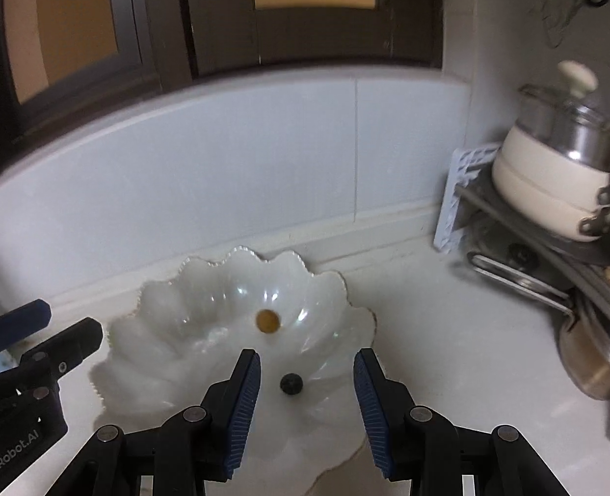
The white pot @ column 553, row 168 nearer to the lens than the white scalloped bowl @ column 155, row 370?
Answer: Yes
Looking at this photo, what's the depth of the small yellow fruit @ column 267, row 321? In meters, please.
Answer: 0.332 m
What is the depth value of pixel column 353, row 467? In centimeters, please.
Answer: 21.7 cm
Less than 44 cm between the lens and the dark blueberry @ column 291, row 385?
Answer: Yes
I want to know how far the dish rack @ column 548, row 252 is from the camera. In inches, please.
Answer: 9.4 in
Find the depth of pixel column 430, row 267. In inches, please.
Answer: 16.3 in
